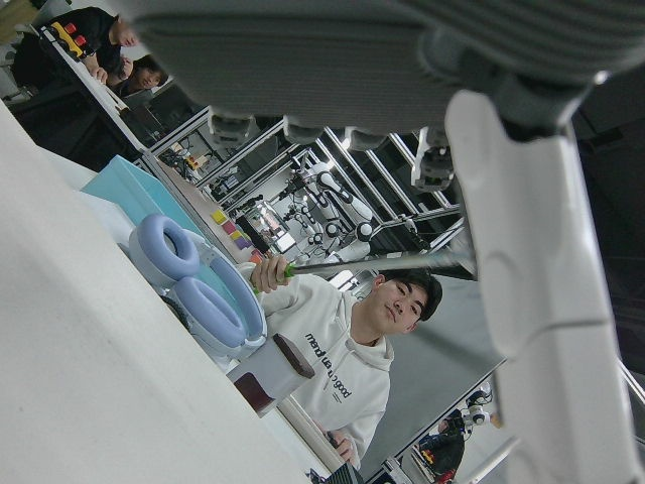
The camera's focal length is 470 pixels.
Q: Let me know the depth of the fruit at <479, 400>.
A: No fruit in this image.
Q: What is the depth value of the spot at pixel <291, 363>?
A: 22.2 inches.
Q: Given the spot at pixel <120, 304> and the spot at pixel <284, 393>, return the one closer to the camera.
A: The spot at pixel <120, 304>.
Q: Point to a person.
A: <343, 352>
